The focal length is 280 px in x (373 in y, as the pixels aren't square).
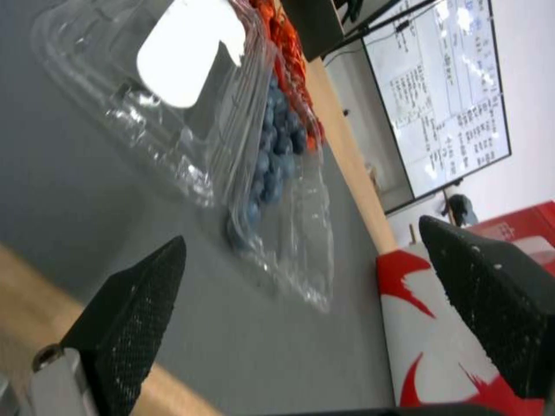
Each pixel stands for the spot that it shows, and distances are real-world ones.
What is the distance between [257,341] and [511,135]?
10.753 feet

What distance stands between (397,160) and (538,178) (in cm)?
129.6

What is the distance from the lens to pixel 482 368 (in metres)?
0.377

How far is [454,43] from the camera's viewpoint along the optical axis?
2258 mm

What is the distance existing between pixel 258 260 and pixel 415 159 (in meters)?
3.019

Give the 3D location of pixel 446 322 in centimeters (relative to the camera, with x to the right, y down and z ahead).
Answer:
(26.0, 13.0, 42.8)

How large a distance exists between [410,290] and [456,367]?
115 mm

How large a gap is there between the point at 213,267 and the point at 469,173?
131.05 inches

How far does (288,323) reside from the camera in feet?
0.768

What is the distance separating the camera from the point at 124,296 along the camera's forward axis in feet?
0.270

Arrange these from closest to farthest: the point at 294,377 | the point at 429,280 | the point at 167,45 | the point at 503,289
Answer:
1. the point at 503,289
2. the point at 167,45
3. the point at 294,377
4. the point at 429,280

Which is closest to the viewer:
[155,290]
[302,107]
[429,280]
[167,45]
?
[155,290]

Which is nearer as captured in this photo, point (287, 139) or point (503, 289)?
point (503, 289)

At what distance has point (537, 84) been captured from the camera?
2335mm

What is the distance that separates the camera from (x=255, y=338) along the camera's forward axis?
0.193 metres

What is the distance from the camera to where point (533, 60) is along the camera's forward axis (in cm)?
226.2

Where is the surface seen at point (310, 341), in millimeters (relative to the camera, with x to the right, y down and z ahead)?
(30, 91, 258)

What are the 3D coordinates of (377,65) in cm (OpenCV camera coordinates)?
(86.5, -94.1, 241.5)

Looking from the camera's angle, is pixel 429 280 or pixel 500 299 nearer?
pixel 500 299

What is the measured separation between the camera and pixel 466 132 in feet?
8.592

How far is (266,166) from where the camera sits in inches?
9.03

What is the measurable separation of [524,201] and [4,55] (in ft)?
12.546

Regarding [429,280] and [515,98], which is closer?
[429,280]
